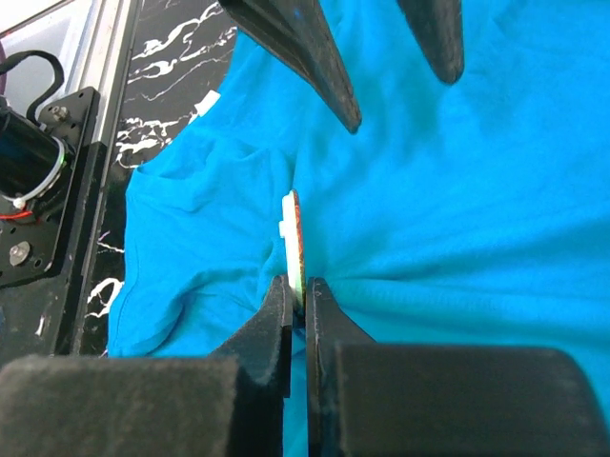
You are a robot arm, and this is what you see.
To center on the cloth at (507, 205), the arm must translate right.
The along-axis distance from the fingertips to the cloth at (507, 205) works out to 55 mm.
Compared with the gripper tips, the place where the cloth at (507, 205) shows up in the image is higher.
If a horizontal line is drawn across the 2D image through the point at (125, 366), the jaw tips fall above it.
